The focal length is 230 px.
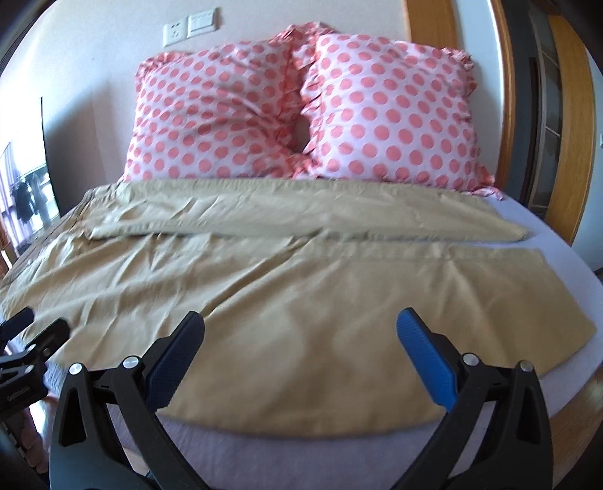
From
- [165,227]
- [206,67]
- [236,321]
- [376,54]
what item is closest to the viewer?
[236,321]

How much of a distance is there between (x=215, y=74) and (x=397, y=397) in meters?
0.617

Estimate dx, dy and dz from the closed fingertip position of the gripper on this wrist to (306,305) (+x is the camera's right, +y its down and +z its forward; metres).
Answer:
(0.003, 0.011, 0.049)

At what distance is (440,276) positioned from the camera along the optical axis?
195mm

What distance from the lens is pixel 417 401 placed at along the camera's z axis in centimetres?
10.2

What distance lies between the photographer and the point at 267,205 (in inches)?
13.72

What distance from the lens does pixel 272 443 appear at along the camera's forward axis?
9.0 cm

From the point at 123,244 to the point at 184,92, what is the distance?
0.384 metres

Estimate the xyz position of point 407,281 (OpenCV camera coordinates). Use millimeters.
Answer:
(97, 33, 195)

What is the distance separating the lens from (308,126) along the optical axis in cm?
51.7

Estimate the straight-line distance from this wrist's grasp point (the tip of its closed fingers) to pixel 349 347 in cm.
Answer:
4.7

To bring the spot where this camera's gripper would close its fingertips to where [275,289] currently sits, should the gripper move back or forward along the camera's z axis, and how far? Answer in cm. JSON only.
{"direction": "forward", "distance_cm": 6.5}

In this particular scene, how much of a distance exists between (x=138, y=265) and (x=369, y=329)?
0.843 feet

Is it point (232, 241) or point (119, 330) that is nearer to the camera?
point (119, 330)

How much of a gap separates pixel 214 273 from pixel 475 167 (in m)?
0.531

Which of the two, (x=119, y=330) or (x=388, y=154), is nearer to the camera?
(x=119, y=330)

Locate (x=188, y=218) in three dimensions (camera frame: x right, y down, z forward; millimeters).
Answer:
(-153, -36, 288)

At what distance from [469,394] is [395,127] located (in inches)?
16.57

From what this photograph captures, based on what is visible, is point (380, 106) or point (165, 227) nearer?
point (165, 227)

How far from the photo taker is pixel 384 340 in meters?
0.145

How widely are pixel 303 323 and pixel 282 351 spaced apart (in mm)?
28

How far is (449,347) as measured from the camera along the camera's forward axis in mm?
69

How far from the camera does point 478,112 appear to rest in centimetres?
45.7

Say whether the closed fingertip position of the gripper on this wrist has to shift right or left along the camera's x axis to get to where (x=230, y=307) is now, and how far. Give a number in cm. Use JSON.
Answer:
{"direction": "left", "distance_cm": 5.7}

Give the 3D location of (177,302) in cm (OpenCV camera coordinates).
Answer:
(-11.0, 5.1, 18.1)

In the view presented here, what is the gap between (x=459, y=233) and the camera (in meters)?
0.255

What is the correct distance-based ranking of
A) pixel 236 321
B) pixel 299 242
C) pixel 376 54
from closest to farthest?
pixel 236 321
pixel 299 242
pixel 376 54
